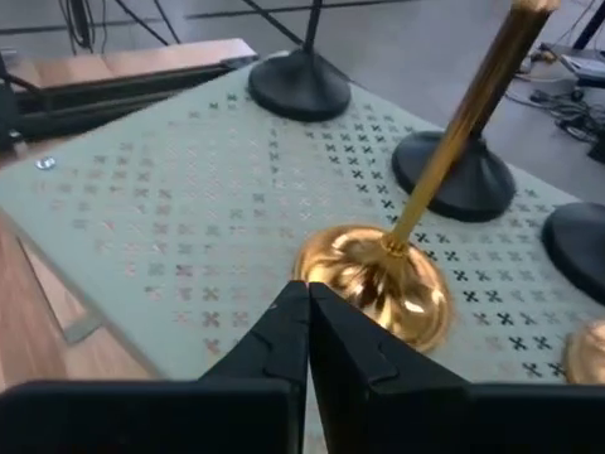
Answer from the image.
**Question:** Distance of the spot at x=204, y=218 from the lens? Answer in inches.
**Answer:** 7.4 in

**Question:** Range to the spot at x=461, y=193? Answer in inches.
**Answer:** 8.6 in

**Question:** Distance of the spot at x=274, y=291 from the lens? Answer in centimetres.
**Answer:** 16.9 cm

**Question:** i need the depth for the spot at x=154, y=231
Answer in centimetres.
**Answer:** 17.6 cm

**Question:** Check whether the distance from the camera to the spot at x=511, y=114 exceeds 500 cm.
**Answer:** No

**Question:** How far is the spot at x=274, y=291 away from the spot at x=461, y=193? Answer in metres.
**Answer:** 0.116 m

